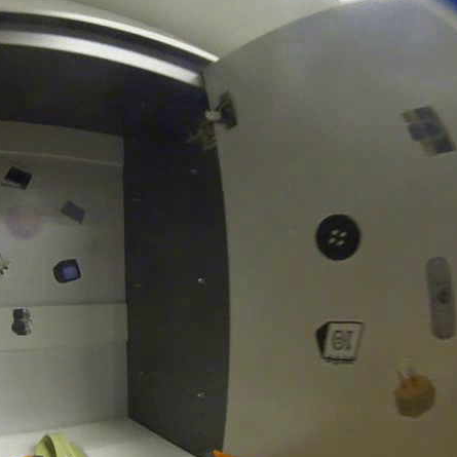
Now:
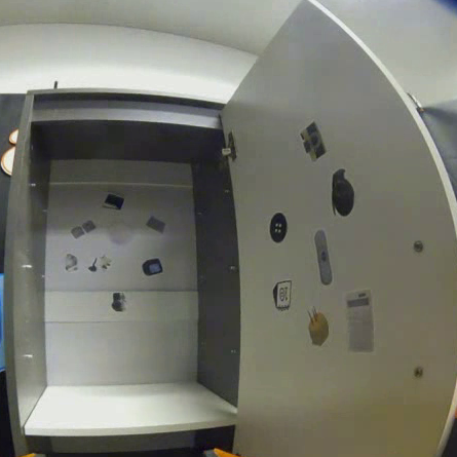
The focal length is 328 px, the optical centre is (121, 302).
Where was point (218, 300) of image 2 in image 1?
[172, 323]
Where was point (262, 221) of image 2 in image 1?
[296, 222]
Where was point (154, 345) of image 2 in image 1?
[71, 379]
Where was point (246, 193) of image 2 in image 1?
[256, 177]
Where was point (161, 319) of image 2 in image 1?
[79, 343]
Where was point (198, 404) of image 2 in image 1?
out of view
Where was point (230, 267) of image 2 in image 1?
[203, 280]
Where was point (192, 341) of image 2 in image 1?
[122, 370]
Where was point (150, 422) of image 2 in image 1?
out of view
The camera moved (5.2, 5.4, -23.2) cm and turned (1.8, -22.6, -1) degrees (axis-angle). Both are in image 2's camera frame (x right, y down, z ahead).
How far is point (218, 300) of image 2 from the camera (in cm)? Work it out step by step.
Match in image 1: (172, 323)
Lens distortion: small
Corrected for the turn = (172, 323) rotated by (-1.8, 22.6, 1) degrees = (321, 340)
Disparity in x = 321 - 218 = 103 px
Pixels from centre = 321 - 121 = 200 px
Depth = (focal length * move right - pixels from centre * move ahead) / disparity = (328 * 5.2 - 200 * (-23.2)) / 103 = (1705.6 - (-4640)) / 103 = 6345.6 / 103 = 61.6 cm
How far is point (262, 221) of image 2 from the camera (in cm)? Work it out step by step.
Match in image 1: (296, 222)
Lens distortion: too large to triangulate
Depth by eye: about 41.8 cm
